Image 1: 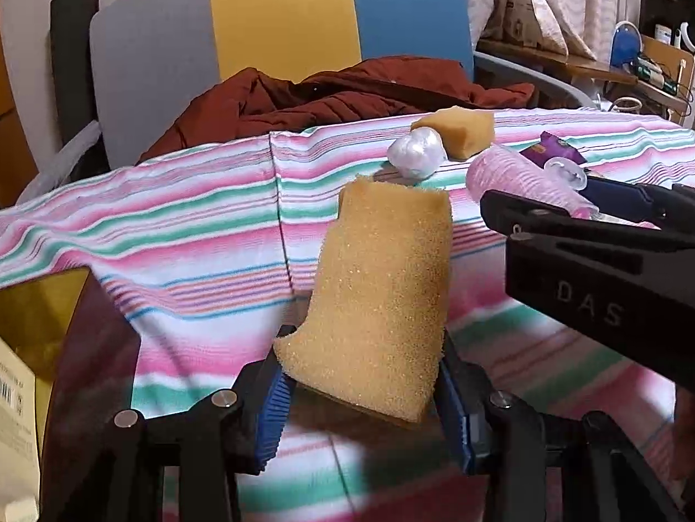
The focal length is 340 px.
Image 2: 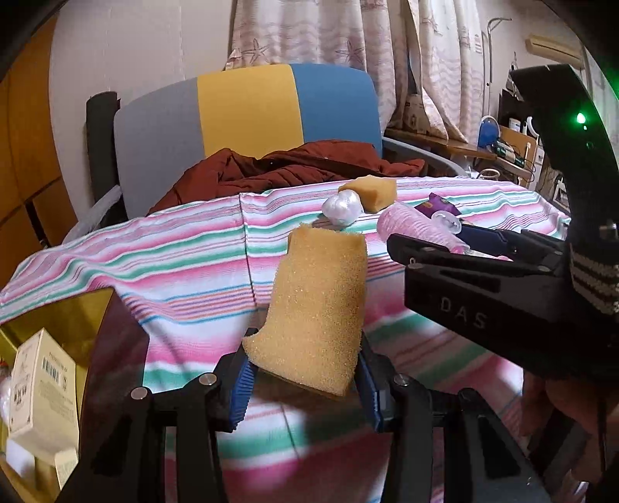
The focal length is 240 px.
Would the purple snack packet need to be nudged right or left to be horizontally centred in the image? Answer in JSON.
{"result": "left"}

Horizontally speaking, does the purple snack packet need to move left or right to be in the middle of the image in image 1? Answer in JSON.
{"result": "left"}

